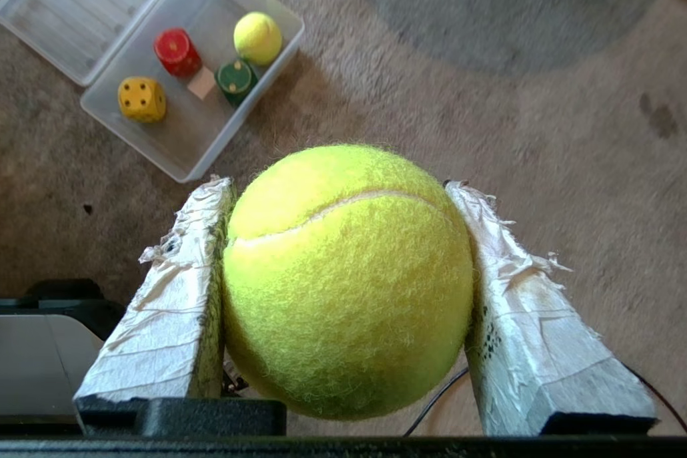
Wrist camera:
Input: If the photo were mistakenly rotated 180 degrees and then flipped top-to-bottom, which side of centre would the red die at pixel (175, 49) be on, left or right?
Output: Right
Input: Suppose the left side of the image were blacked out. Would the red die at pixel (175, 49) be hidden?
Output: Yes
